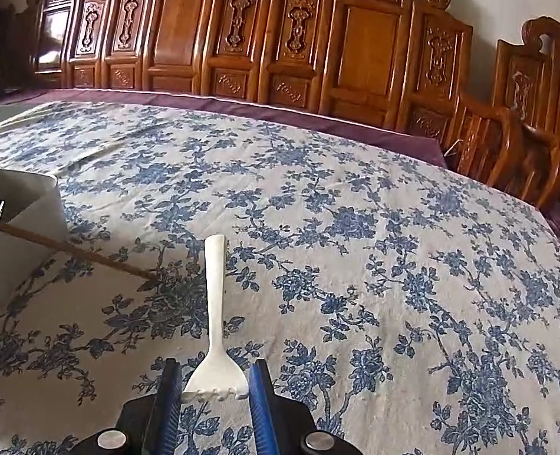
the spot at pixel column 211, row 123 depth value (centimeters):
59.6
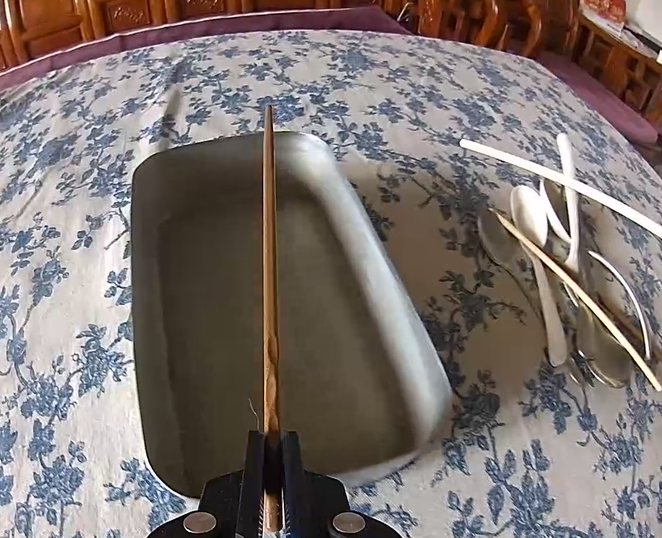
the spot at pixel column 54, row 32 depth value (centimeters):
85.9
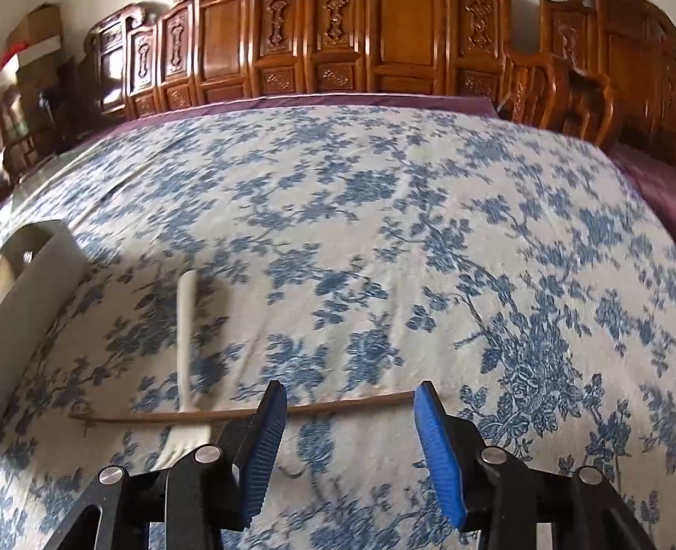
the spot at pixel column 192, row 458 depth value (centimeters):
7.0
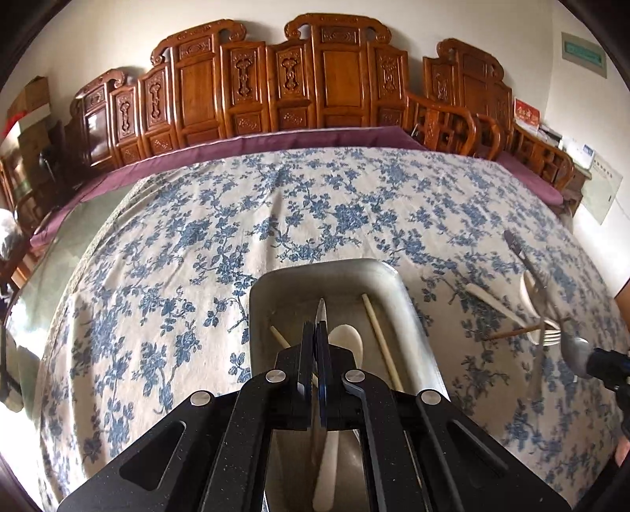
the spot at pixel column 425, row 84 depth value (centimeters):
90.6
